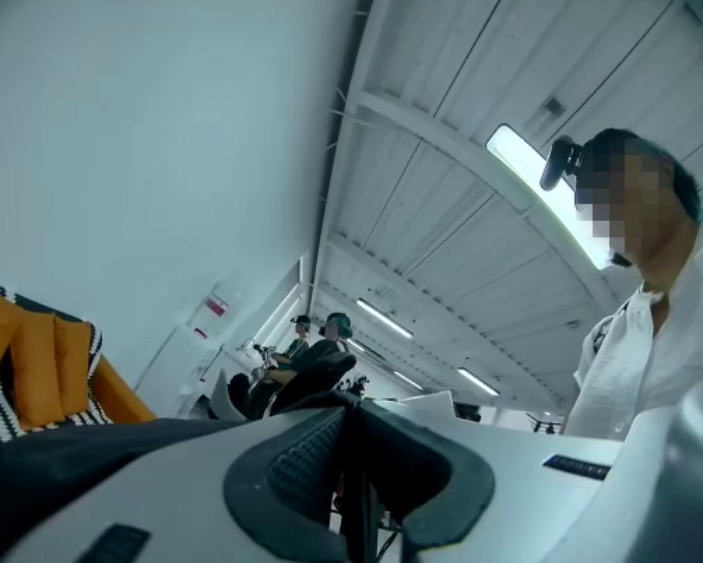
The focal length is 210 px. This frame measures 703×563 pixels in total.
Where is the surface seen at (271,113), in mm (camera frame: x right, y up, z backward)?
(-431, 940, -974)

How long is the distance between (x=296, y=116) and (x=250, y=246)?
3.455 ft

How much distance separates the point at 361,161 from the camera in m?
1.90

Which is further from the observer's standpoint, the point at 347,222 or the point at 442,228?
the point at 347,222

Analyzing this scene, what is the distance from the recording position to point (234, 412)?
1.04 m

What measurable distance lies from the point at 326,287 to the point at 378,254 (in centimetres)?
212.8

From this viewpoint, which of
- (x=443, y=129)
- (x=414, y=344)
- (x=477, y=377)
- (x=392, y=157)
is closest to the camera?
(x=443, y=129)

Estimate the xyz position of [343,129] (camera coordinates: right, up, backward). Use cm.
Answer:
(-6.1, 121.5, -150.2)

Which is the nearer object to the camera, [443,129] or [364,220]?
[443,129]

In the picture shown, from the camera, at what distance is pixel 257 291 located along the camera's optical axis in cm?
236.3

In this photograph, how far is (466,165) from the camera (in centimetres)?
124.4

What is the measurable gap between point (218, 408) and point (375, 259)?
2588 mm

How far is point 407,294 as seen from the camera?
10.060 ft

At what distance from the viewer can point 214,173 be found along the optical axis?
2.992ft

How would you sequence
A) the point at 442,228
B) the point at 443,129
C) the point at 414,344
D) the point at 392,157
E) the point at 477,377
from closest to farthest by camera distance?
the point at 443,129
the point at 392,157
the point at 442,228
the point at 477,377
the point at 414,344

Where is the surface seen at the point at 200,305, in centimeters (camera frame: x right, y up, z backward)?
(-115.0, -16.3, -139.2)

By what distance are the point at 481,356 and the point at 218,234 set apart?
433.7 cm

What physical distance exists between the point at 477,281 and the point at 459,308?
0.68 meters

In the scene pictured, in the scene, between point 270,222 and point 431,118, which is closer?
point 431,118

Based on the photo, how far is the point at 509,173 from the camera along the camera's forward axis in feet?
3.65

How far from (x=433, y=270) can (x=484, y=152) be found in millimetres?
1556

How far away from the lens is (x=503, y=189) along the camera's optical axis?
3.950 feet

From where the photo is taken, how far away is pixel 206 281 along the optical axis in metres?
1.34
